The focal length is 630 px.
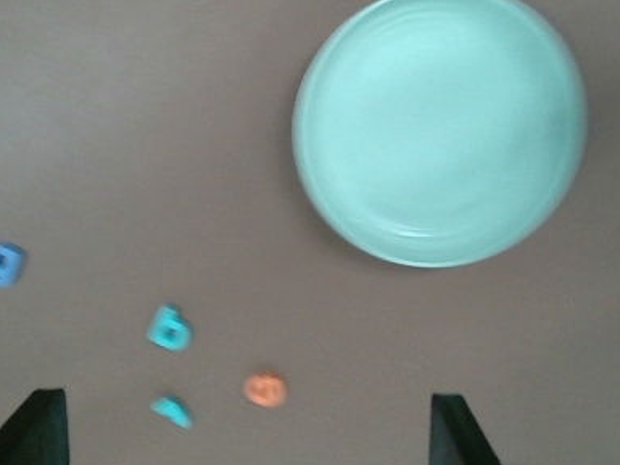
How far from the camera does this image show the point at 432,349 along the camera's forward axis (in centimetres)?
50.6

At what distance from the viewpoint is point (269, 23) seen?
1.415ft

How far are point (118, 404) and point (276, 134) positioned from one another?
0.837 ft

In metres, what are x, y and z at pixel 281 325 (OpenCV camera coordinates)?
(-0.023, 0.072, 0.497)

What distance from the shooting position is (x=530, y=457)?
1.756 feet

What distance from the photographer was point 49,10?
425mm

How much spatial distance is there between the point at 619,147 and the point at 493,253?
125 mm

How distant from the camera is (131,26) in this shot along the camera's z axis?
0.429 m

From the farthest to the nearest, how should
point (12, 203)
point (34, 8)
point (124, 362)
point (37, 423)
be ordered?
1. point (124, 362)
2. point (12, 203)
3. point (34, 8)
4. point (37, 423)

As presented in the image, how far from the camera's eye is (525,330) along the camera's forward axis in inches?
19.80

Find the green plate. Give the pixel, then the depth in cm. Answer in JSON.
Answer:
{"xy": [440, 123], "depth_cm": 44.8}

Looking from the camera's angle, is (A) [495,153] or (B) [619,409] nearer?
(A) [495,153]

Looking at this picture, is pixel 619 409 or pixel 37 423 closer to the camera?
pixel 37 423

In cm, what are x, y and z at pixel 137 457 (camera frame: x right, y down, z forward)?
(-14.3, 18.5, 52.6)

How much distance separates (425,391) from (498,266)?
118 mm

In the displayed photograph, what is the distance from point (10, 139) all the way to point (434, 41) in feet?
1.037

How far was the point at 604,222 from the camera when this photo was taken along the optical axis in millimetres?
479

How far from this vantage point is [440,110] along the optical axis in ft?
1.460
